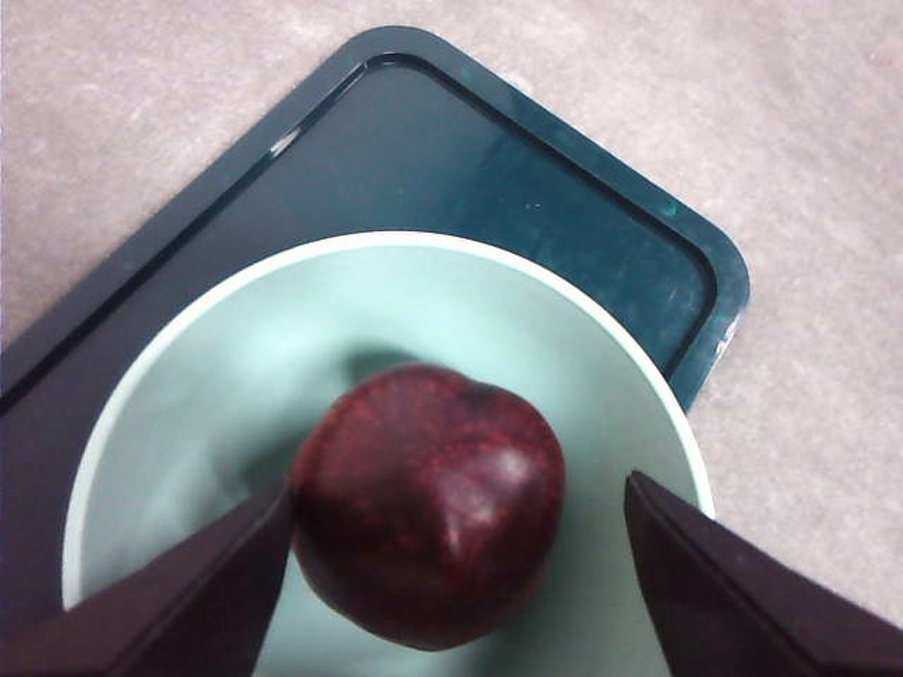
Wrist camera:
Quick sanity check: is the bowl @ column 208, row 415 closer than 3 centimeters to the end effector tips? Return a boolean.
false

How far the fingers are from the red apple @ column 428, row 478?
roughly 1.0 centimeters

